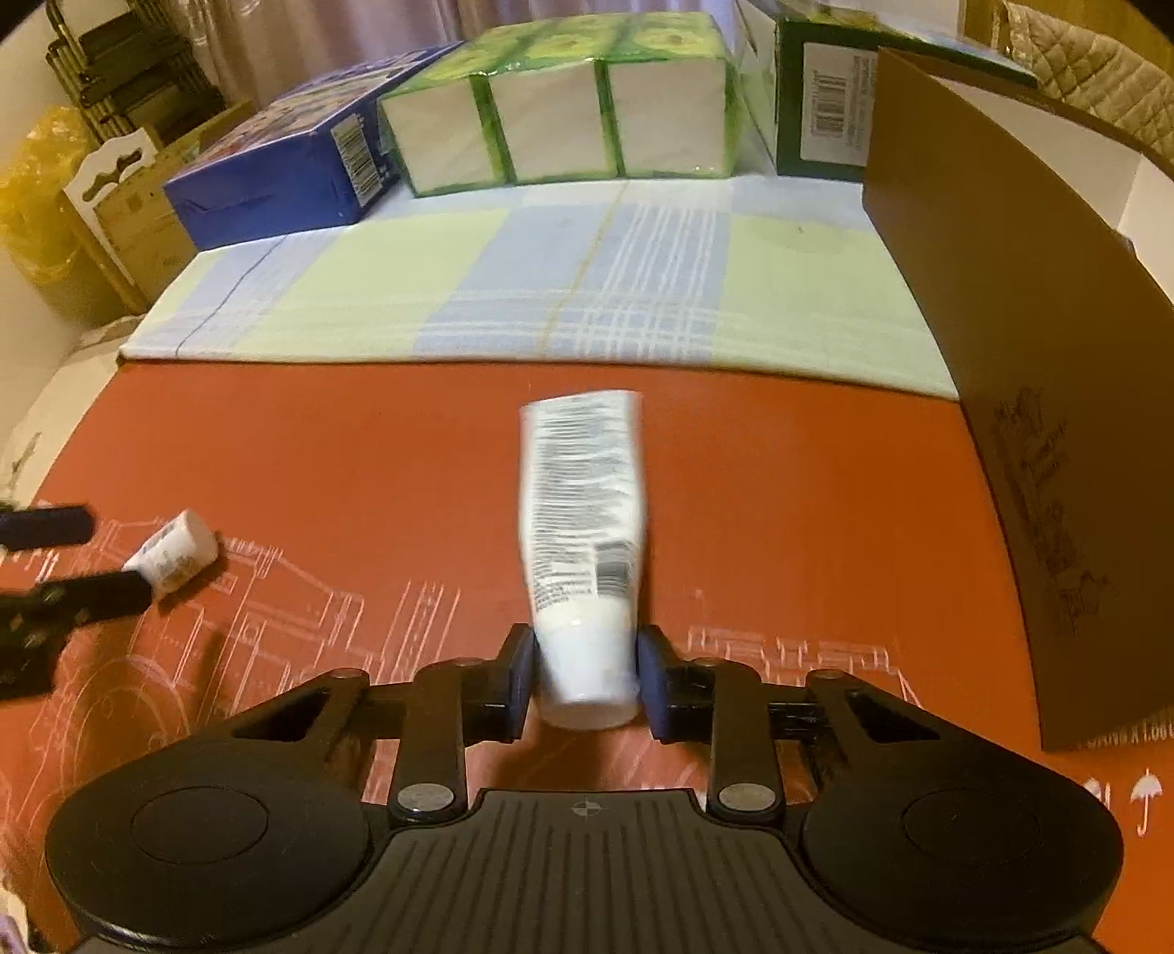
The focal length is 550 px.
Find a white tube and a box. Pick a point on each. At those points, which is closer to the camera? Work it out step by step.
White tube: pixel (580, 514), depth ≈ 15.9 cm
Box: pixel (307, 164), depth ≈ 32.0 cm
Compare the depths: 15.9 < 32.0
Closer: white tube
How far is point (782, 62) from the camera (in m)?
0.250
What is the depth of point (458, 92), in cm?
29.1
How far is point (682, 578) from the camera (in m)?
0.184
